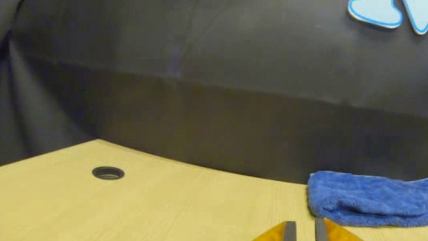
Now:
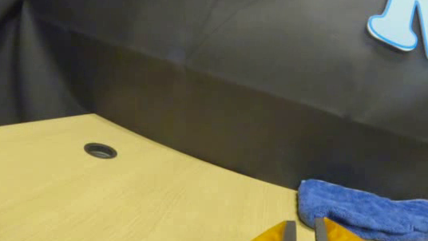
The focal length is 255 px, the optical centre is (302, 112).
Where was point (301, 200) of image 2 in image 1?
[310, 194]
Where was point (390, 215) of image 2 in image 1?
[403, 197]
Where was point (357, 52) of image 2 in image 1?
[343, 37]
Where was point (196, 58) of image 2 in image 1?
[184, 69]
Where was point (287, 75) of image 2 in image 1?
[277, 71]
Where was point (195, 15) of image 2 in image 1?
[175, 27]
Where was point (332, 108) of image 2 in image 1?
[328, 98]
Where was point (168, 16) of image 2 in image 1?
[150, 32]
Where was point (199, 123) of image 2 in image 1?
[199, 131]
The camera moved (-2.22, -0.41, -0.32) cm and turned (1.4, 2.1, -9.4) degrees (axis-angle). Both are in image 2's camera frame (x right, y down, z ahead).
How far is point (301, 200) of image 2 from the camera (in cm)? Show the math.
Same point in image 1: (310, 194)
Lens distortion: too large to triangulate
Depth ≈ 38.6 cm
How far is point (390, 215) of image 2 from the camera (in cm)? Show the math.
Same point in image 1: (403, 197)
Lens distortion: too large to triangulate
Depth ≈ 39.1 cm
